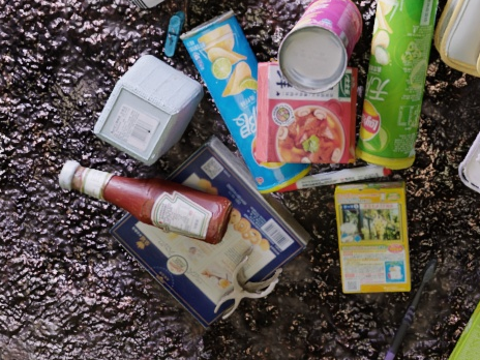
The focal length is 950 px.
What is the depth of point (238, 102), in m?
1.089
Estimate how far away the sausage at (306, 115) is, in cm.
114.7
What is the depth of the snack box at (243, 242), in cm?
119.8
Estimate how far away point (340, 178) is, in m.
1.167
